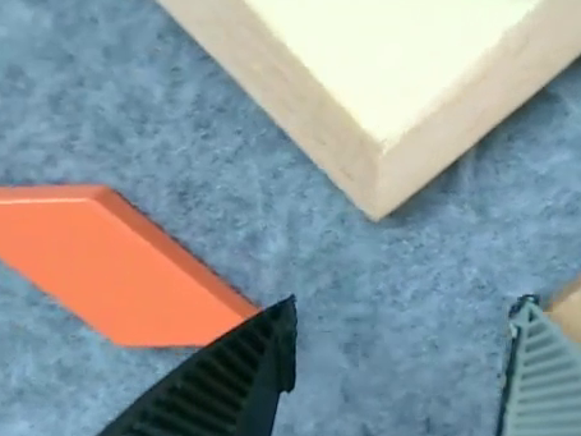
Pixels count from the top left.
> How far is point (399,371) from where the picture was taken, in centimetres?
approximately 13.5 centimetres
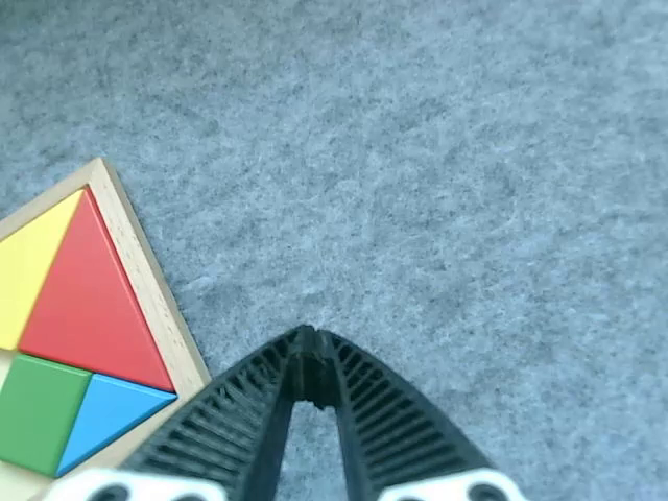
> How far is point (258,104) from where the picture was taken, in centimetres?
approximately 20.3 centimetres
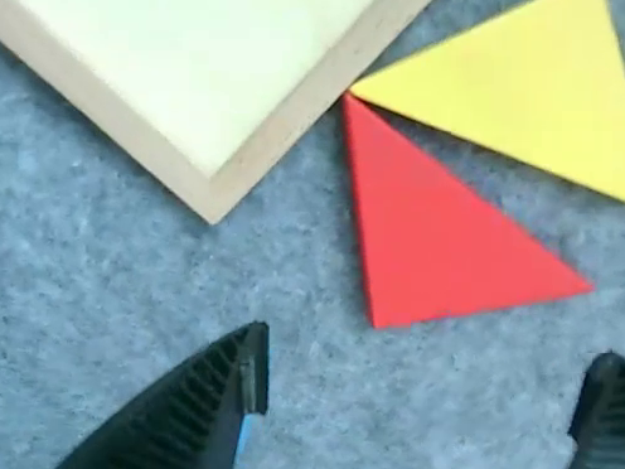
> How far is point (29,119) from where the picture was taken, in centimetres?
approximately 15.2 centimetres
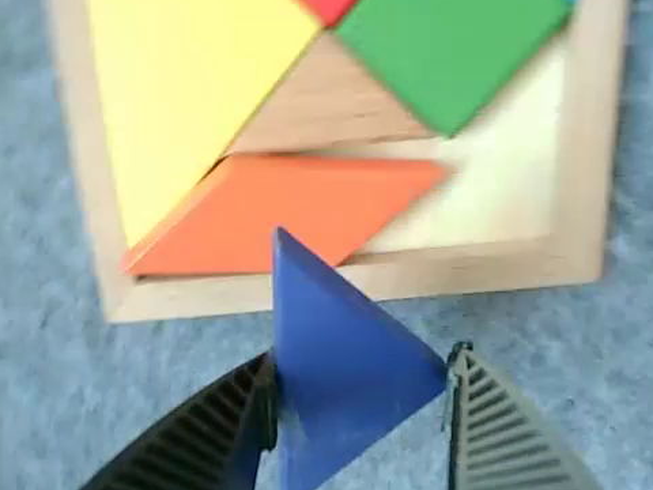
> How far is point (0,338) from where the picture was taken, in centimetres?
approximately 16.8 centimetres
